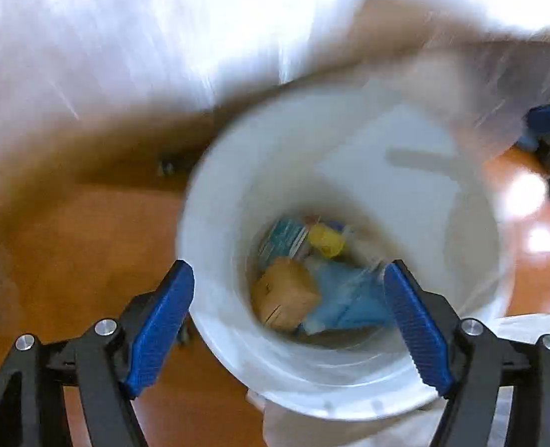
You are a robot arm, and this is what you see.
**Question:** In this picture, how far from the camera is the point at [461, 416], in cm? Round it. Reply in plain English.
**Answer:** The depth is 5 centimetres.

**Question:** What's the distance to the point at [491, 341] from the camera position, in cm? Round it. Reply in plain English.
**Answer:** Estimated at 6 centimetres.

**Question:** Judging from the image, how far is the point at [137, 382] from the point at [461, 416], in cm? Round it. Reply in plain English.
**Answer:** Around 8 centimetres, point to point.

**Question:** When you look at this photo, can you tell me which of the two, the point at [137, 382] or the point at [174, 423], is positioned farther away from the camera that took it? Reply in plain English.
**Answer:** I'd go with the point at [174, 423].

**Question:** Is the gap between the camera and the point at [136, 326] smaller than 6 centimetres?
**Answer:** No

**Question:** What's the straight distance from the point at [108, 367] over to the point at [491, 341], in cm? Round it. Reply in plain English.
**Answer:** They're about 10 centimetres apart.

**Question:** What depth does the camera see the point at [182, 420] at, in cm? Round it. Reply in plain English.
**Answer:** Looks like 30 centimetres.

